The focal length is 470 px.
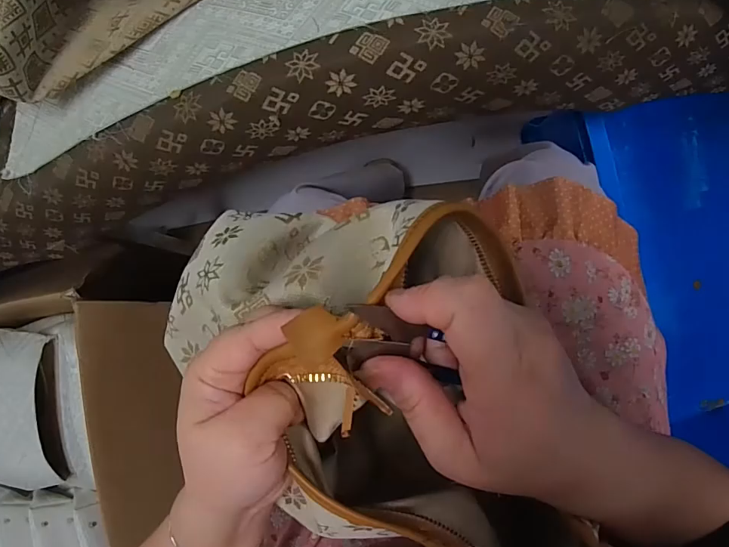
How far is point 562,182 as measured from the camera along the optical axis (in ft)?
1.290

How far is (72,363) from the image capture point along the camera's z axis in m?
0.561

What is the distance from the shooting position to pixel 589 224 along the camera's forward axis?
387 mm

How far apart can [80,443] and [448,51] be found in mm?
661

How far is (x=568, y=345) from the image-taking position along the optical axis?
37.1cm

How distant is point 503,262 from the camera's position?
9.77 inches

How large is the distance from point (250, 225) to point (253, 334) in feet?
0.358

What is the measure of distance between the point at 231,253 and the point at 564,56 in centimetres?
27.4

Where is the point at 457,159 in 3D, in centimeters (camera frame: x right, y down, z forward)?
(17.6, -21.4, 84.5)

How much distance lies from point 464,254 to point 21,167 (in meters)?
0.404

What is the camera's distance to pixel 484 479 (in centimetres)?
17.2

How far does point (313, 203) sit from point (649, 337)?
0.370 meters

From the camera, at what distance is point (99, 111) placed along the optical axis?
1.096 feet

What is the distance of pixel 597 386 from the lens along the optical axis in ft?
1.161

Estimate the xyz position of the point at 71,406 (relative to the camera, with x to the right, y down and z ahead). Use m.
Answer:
(-0.425, 0.188, 0.558)

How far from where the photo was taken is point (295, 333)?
16.5 cm

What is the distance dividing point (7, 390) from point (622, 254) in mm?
824

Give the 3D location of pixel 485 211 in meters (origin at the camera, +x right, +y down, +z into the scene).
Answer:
(0.125, -0.065, 0.468)
